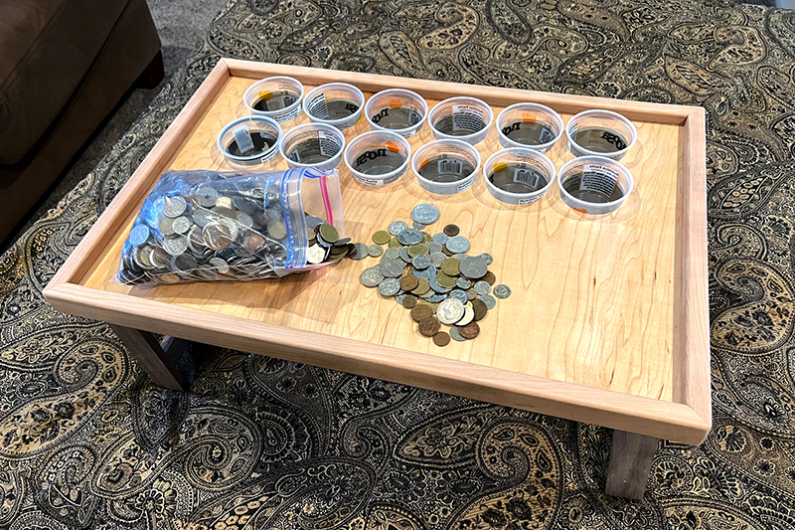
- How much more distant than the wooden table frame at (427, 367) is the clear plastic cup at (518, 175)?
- 172 mm
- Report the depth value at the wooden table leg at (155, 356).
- 1047 mm
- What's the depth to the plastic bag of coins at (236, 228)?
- 907 mm
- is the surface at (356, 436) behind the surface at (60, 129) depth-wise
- no
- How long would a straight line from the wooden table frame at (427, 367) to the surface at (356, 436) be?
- 262 mm
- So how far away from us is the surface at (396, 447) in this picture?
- 1052 mm
